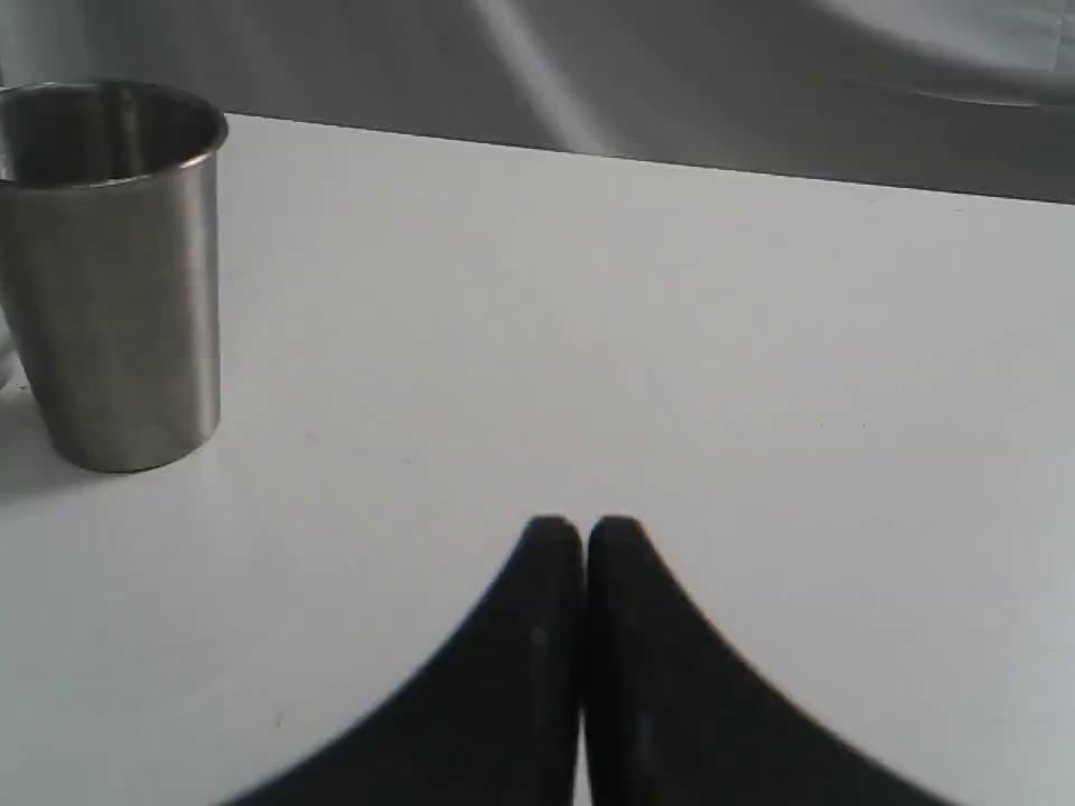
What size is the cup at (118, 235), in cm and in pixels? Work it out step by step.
True size: about 12.7 cm
Edges: (54, 83), (206, 439)
Size in pixels = sqrt((206 - 54)^2 + (439 - 83)^2) = 387 px
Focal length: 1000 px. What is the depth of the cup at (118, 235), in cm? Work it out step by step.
Distance from the camera = focal length * true size / size in pixels = 1000 * 12.7 / 387 = 32.8 cm
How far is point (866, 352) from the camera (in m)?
0.469
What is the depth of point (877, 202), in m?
0.626
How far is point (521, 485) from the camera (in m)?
0.359
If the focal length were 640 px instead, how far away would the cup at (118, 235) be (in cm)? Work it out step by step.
Distance from the camera = focal length * true size / size in pixels = 640 * 12.7 / 387 = 21.0 cm
